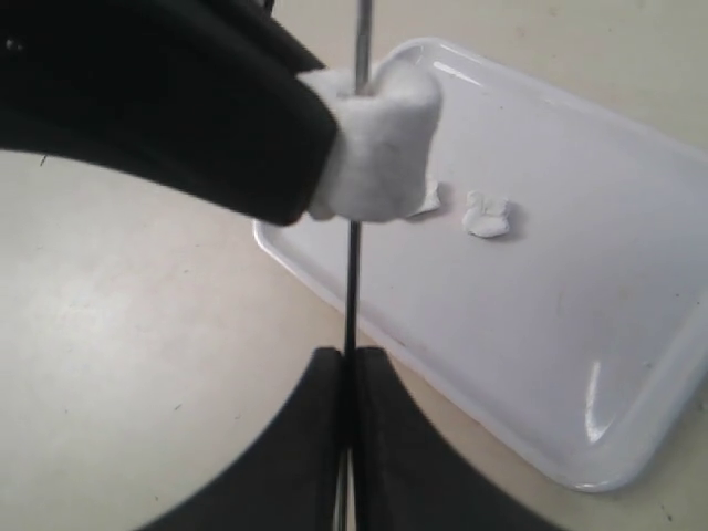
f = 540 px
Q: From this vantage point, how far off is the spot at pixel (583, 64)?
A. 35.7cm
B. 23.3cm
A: A. 35.7cm
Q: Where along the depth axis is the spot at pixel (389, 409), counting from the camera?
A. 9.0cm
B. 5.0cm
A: A. 9.0cm
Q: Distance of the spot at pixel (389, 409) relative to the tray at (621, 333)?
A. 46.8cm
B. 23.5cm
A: B. 23.5cm
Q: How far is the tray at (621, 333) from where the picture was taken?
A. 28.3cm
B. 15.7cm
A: A. 28.3cm
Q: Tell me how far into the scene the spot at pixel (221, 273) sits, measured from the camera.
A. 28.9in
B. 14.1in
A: B. 14.1in
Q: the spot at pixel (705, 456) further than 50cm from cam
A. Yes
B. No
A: B. No
